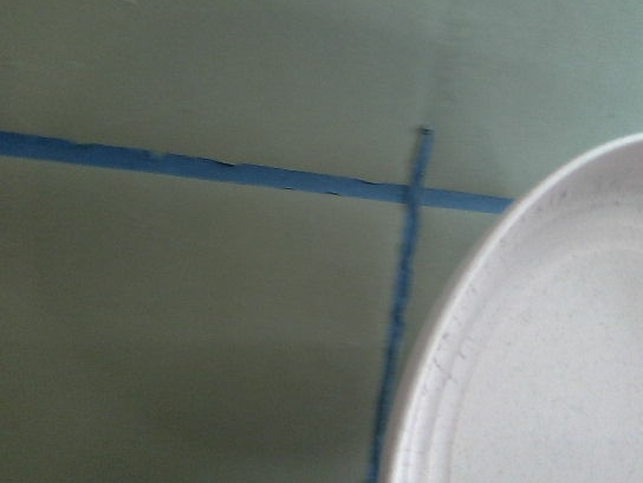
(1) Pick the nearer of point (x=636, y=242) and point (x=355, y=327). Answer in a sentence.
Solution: Point (x=636, y=242) is closer.
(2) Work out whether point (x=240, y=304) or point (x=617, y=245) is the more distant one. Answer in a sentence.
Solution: Point (x=240, y=304) is further away.
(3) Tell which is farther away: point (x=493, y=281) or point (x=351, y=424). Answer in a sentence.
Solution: I think point (x=351, y=424).
